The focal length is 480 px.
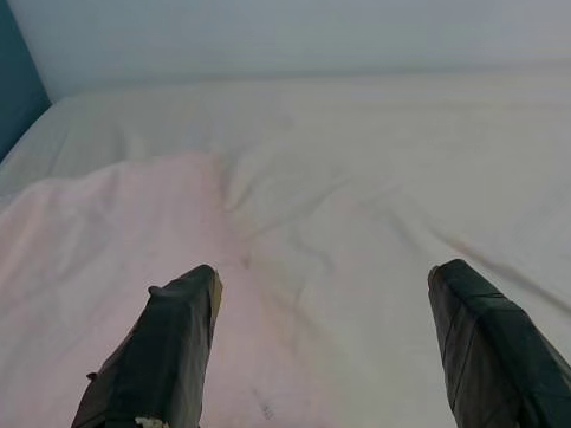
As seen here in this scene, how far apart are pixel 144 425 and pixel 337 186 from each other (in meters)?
0.644

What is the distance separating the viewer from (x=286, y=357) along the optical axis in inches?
16.26

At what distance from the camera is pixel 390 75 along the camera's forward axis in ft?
3.124

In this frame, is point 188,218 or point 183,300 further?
point 188,218

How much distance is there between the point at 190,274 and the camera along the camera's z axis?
98 millimetres

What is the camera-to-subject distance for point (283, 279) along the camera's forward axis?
55.8cm

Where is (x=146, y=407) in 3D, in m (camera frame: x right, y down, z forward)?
(-0.018, 0.025, 0.062)

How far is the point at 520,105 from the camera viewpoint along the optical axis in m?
0.840

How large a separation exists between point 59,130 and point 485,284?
92.9 cm

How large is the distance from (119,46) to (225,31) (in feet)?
0.691

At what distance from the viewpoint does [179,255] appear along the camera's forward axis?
1.416 feet

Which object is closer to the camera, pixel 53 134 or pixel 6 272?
pixel 6 272

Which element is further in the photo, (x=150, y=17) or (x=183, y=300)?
(x=150, y=17)

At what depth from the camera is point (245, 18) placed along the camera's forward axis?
0.904 metres

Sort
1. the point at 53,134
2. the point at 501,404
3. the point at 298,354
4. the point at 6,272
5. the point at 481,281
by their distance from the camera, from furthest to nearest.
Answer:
the point at 53,134 > the point at 298,354 > the point at 6,272 > the point at 481,281 > the point at 501,404

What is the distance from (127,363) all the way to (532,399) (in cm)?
5.6

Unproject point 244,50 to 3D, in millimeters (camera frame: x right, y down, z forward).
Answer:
(-81, -317, 942)

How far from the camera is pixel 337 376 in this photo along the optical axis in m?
0.453

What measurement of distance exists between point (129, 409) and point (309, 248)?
1.735 feet

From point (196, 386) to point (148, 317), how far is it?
16 millimetres

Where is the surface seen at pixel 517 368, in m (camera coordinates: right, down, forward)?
(0.033, 0.022, 0.068)

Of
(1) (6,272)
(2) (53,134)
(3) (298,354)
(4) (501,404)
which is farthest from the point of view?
(2) (53,134)

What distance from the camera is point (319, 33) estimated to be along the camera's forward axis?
0.923 m
